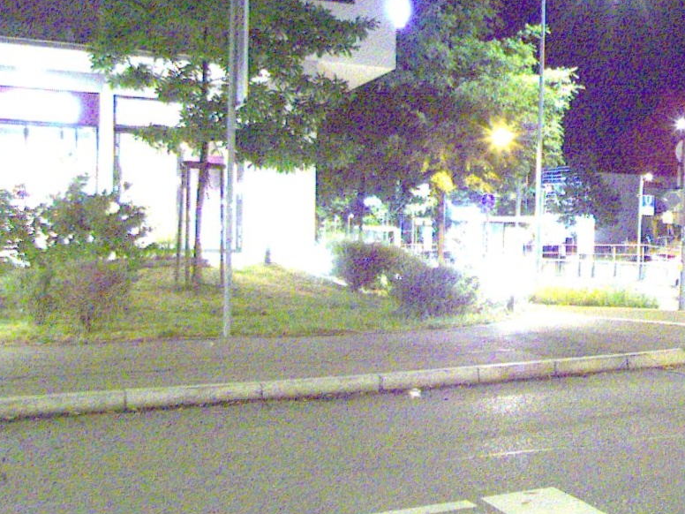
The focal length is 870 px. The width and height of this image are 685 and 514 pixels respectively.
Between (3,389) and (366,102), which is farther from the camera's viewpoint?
(366,102)

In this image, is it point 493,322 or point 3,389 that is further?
point 493,322

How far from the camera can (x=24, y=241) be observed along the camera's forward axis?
11495 mm

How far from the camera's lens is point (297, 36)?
1494 centimetres

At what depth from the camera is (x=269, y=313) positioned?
11432 mm

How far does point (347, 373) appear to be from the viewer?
8.00m

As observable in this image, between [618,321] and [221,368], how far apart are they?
649 cm

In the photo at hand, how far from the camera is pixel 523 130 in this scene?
29913 millimetres

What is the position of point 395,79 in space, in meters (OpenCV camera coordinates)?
(1.95, -5.98, 30.63)

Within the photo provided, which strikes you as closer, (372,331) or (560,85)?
(372,331)

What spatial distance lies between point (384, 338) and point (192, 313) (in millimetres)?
2885

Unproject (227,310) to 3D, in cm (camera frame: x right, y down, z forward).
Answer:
(-146, 68, 1191)

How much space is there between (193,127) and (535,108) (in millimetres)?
16811

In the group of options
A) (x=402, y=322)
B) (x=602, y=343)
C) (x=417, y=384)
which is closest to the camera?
(x=417, y=384)

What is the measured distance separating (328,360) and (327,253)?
30.6 ft

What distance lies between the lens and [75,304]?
9.97 m

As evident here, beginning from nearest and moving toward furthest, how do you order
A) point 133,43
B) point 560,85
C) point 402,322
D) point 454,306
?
1. point 402,322
2. point 454,306
3. point 133,43
4. point 560,85

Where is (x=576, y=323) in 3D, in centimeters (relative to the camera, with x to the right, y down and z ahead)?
(316, 87, 1140)

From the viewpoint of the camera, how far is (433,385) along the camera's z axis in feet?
26.7

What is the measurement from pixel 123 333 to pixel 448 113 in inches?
889

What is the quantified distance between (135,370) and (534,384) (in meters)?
3.55

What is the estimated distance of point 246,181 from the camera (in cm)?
2151

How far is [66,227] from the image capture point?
11777 millimetres
